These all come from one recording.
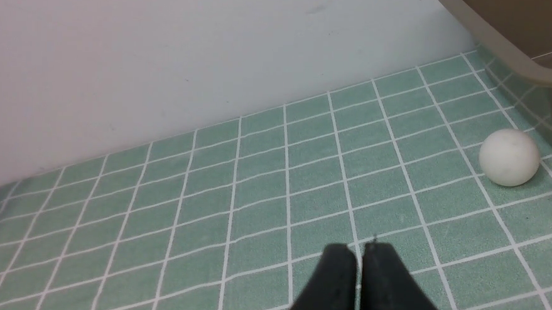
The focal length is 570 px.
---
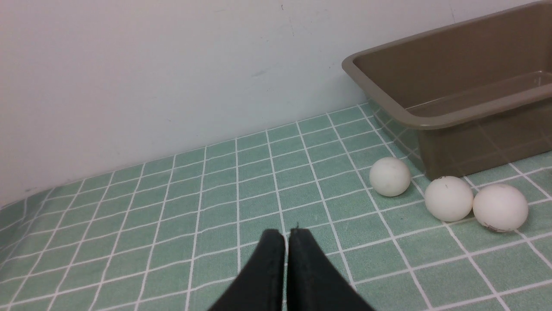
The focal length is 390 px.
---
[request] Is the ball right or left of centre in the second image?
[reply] right
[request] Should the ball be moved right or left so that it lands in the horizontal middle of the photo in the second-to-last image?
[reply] left
